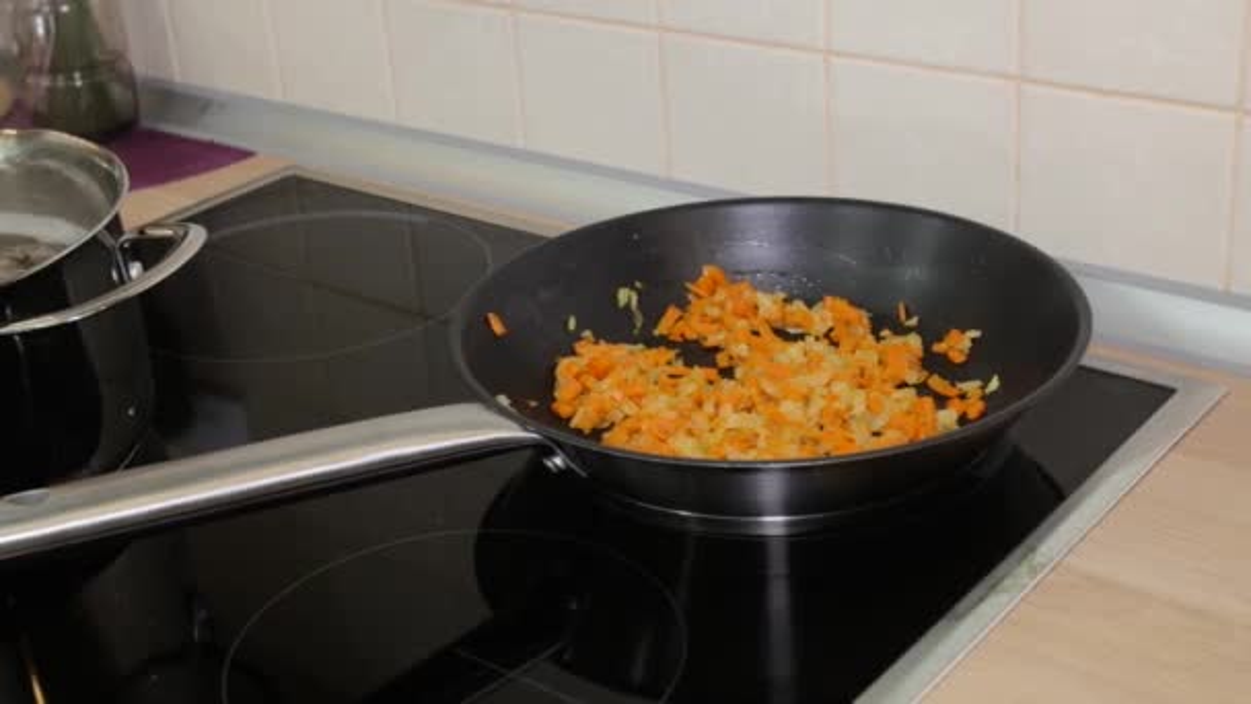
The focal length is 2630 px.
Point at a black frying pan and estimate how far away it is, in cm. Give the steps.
Location: (793, 266)
Edge pixels: (459, 346), (1089, 322)
Span in the image = √((1089 − 459)² + (346 − 322)²) = 630 px
Real span ≈ 29.7 cm
Depth = focal length × real span ÷ span in the image = 2630 × 29.7 ÷ 630 = 124.0 cm
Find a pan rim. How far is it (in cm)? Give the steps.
Location: (809, 462)
Edge pixels: (457, 357), (1087, 338)
Span in the image = √((1087 − 457)² + (357 − 338)²) = 630 px
Real span ≈ 26.4 cm
Depth = focal length × real span ÷ span in the image = 2630 × 26.4 ÷ 630 = 110.2 cm
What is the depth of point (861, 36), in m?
1.279
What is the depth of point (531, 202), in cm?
145.2
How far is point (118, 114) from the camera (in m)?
1.599
